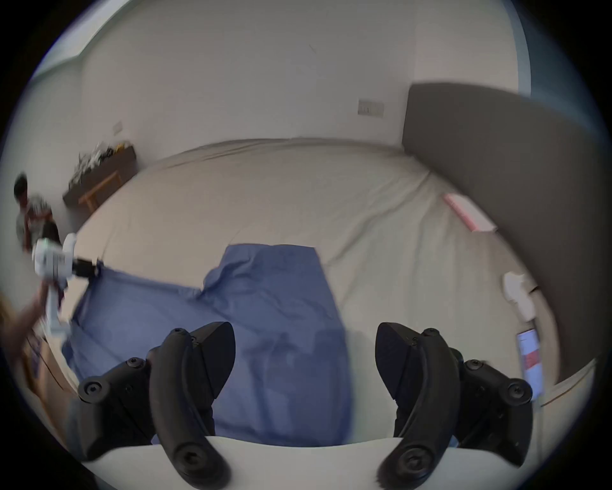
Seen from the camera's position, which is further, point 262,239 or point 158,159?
point 158,159

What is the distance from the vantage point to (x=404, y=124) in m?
0.914

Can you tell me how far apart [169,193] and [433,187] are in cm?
103.7

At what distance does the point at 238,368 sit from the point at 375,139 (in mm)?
1357

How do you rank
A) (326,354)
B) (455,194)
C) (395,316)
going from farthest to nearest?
(455,194), (395,316), (326,354)

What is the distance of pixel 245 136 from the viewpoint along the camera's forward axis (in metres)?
1.062

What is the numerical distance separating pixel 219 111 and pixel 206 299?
4.152 ft

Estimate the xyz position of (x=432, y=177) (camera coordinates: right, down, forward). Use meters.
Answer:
(0.573, -0.308, 0.651)

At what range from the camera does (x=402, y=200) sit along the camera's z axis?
1.568ft

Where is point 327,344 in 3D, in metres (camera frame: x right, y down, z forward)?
(0.028, 0.130, 0.216)

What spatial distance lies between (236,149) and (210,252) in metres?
0.849

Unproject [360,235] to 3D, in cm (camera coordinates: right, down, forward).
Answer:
(11.4, -2.1, 36.7)

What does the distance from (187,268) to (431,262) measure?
48.9 cm

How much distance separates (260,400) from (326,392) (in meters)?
0.081

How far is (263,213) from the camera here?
42.9 centimetres

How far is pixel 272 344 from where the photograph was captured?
0.215m

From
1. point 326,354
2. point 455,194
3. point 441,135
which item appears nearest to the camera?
point 326,354

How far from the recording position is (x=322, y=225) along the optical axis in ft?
1.287

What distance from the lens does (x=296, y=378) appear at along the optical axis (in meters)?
0.184

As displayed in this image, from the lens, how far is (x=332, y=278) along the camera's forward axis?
292 mm

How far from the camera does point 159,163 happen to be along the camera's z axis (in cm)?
99.3

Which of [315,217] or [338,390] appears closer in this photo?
[338,390]
